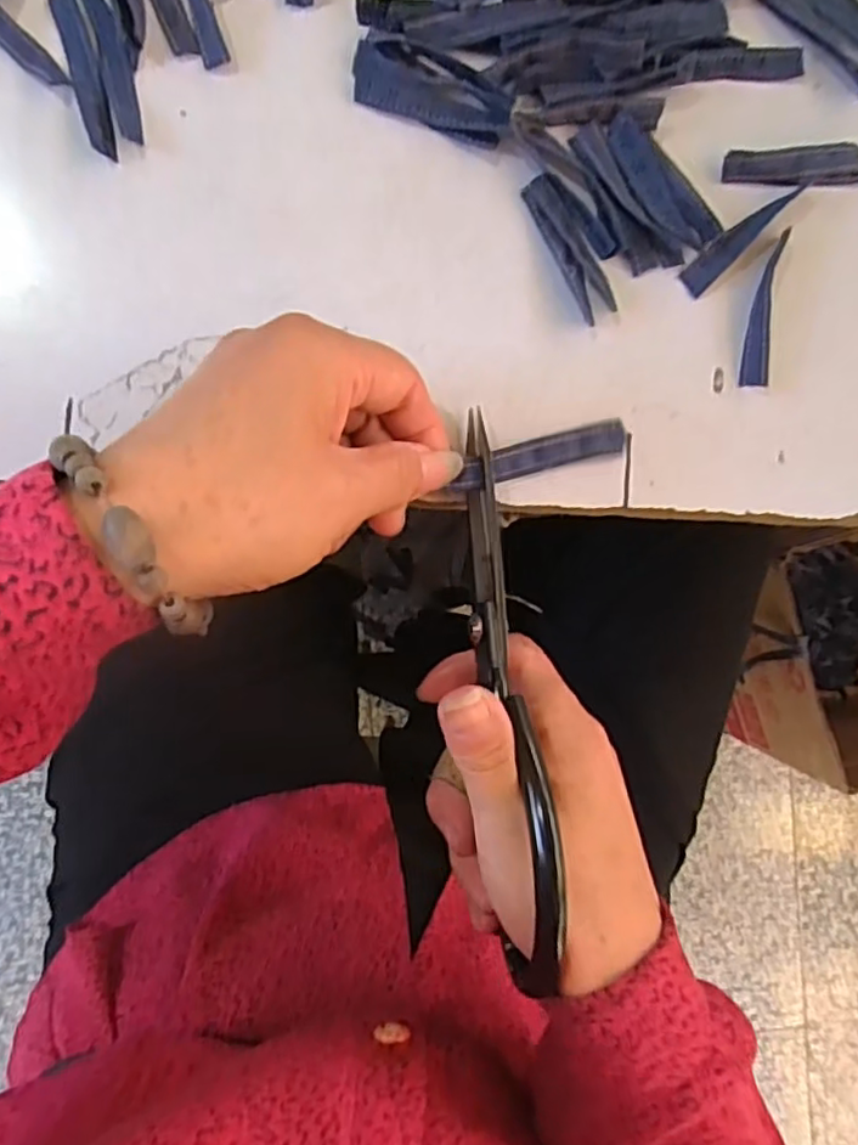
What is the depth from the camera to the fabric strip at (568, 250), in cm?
28.3
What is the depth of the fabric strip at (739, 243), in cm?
28.8
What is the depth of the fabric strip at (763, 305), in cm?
29.0
